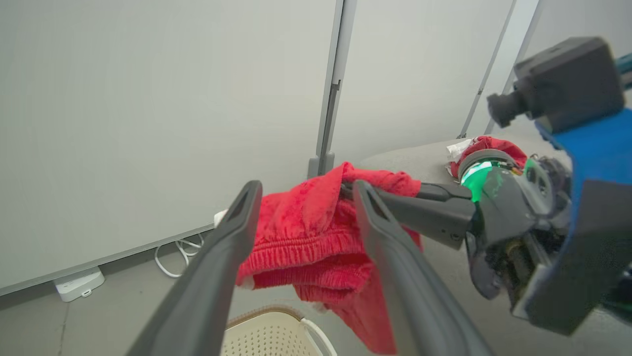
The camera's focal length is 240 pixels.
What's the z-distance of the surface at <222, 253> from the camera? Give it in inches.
About 2.8 in.
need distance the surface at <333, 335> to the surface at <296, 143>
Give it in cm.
roughly 54.8 cm
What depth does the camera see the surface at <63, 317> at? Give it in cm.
The depth is 51.5 cm.
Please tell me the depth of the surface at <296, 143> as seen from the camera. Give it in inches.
That's 31.5 in.
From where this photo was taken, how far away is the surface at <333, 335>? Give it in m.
It's roughly 0.564 m from the lens.
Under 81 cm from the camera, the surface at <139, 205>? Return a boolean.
true
